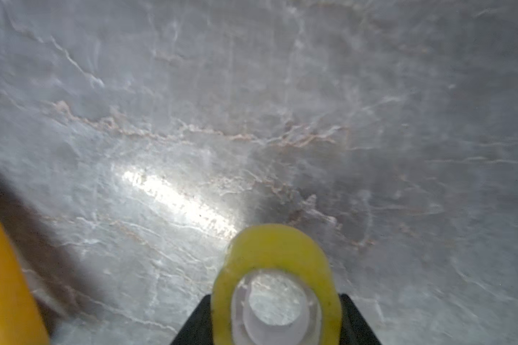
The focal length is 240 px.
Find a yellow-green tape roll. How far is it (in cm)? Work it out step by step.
Position in the image: (277, 248)
Opposite edges: (210, 306), (341, 306)
Apparent size = 341 − 210 = 131 px
True size ≈ 4.1 cm
Distance = focal length × true size / apparent size = 240 × 4.1 / 131 = 7.5 cm
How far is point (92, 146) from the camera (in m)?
0.119
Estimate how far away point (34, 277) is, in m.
0.133
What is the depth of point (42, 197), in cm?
12.5
